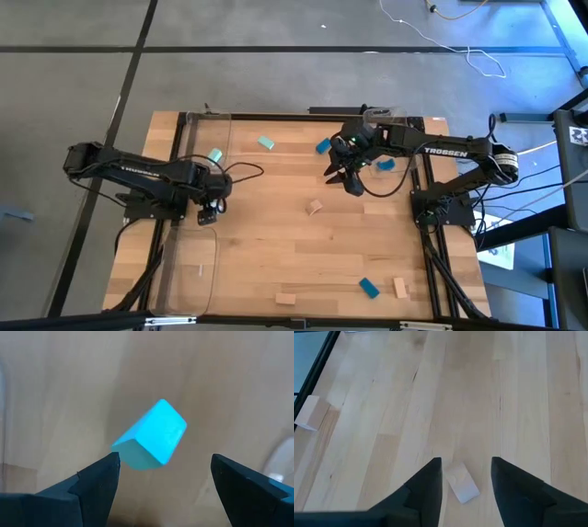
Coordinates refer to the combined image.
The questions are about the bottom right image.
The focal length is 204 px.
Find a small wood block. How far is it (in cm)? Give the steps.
Position in the image: (461, 482)
Edge pixels: (451, 487), (470, 476)
Size in the image = sqrt((470 - 451)^2 + (487 - 476)^2) = 22 px
Real size: about 3.1 cm
Depth = focal length * real size / size in the image = 204 * 3.1 / 22 = 28.7 cm
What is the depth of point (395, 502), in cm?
6.2
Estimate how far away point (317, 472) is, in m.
0.36
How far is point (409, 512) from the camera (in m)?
0.05
